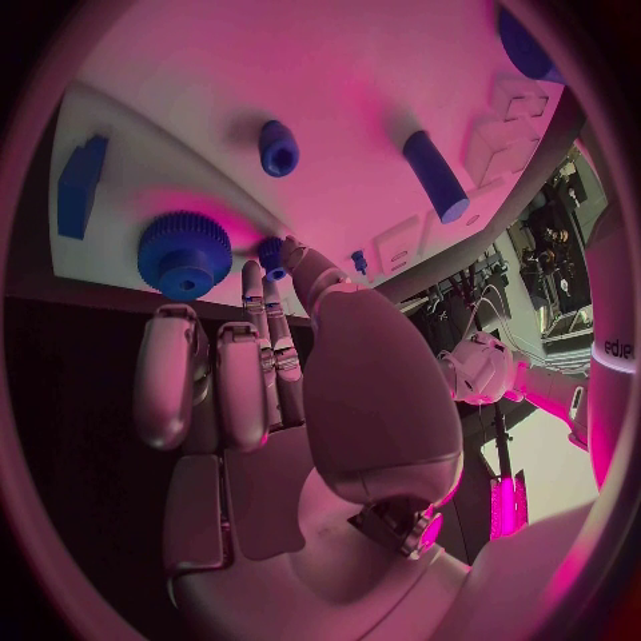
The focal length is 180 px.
1. i need the depth for the blue gear at column 184, row 253
84 mm.
2. Are the camera and the spot at pixel column 377, row 231 separated by more than 370 mm? True or false?
False.
3. What is the depth value of the spot at pixel column 449, row 187?
62 mm.
4. Is it the spot at pixel column 207, row 277 or the spot at pixel column 428, row 143 that's closer to the camera?
The spot at pixel column 428, row 143.
5. Given the spot at pixel column 411, row 162 and the spot at pixel column 297, row 226, return the one farther from the camera.
The spot at pixel column 297, row 226.
6. Need depth of the spot at pixel column 457, row 207 from the camera.
64 mm.
7. How far apart, point to point, are the blue gear at column 184, row 253 and the spot at pixel column 457, row 207?
144 mm.
